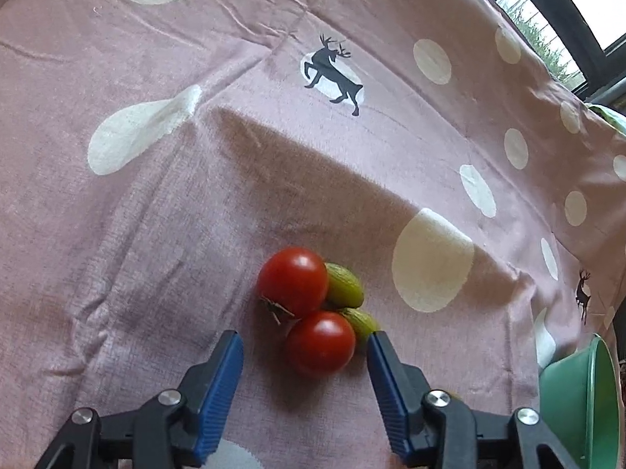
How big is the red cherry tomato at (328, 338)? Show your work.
True span ≈ 3.0 cm
Opposite edges: (291, 363), (350, 325)
Span in the image = √((350 − 291)² + (363 − 325)²) = 70 px
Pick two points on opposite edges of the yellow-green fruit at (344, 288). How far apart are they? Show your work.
True span ≈ 1.9 cm
Opposite edges: (344, 268), (345, 307)
Span in the image = √((345 − 344)² + (307 − 268)²) = 39 px
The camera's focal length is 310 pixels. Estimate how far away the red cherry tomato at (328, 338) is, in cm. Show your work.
Depth = focal length × true span ÷ span in the image = 310 × 3.0 ÷ 70 = 13.3 cm
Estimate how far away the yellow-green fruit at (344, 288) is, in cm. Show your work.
Depth = focal length × true span ÷ span in the image = 310 × 1.9 ÷ 39 = 15.1 cm
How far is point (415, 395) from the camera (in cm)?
8.0
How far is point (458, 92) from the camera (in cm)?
33.8
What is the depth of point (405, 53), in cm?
30.1
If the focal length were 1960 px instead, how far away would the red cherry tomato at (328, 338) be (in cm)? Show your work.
Depth = focal length × true span ÷ span in the image = 1960 × 3.0 ÷ 70 = 84.0 cm
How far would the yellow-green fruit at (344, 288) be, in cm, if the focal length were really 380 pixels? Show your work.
Depth = focal length × true span ÷ span in the image = 380 × 1.9 ÷ 39 = 18.5 cm
